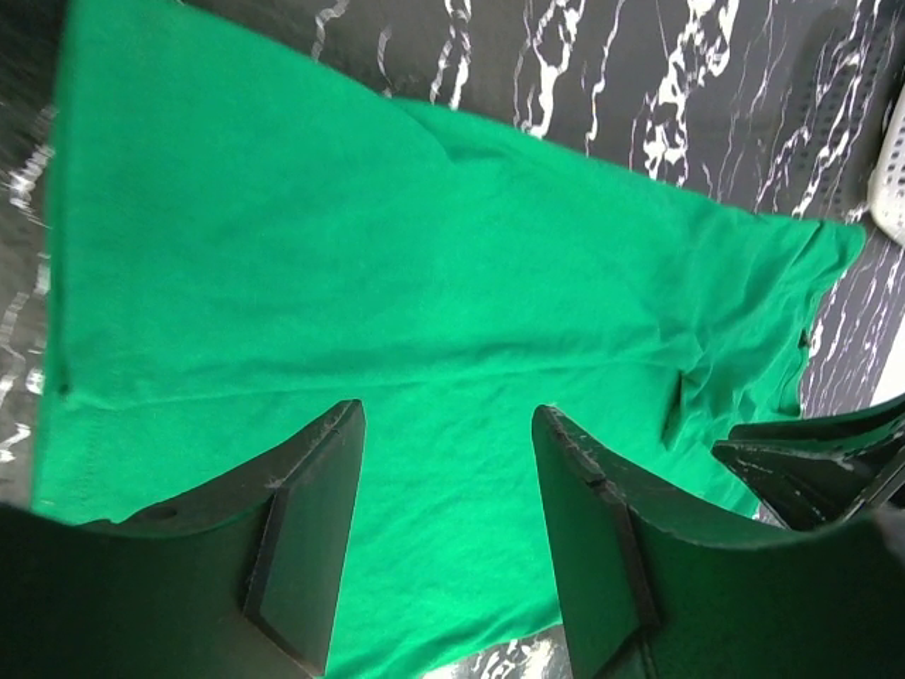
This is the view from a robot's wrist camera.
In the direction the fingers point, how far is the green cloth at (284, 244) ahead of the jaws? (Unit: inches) Approx. 3.2 inches.
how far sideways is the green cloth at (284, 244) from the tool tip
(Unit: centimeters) 6.3 centimeters to the left.
